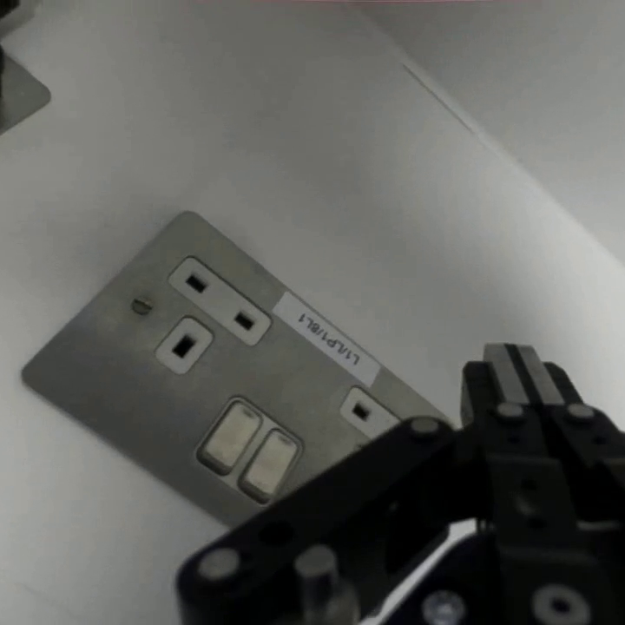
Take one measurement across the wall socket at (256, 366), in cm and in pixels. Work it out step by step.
Real size ≈ 8.5 cm
Endpoints: (164, 481), (307, 304)
Apparent size = √((307 - 164)² + (481 - 304)²) = 228 px
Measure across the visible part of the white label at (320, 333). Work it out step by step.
Real size ≈ 5.1 cm
Endpoints: (280, 301), (376, 377)
Apparent size = √((376 - 280)² + (377 - 301)²) = 122 px
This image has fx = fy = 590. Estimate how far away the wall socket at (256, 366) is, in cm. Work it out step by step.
Distance = focal length · real size / apparent size = 590 · 8.5 / 228 = 22.0 cm
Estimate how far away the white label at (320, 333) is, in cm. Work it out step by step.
Distance = focal length · real size / apparent size = 590 · 5.1 / 122 = 24.7 cm
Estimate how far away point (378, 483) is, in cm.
10.2
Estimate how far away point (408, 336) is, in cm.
26.6
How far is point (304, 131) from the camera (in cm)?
27.4
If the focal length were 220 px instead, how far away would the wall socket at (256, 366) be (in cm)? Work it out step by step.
Distance = focal length · real size / apparent size = 220 · 8.5 / 228 = 8.2 cm
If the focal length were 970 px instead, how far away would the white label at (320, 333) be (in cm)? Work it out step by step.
Distance = focal length · real size / apparent size = 970 · 5.1 / 122 = 40.5 cm
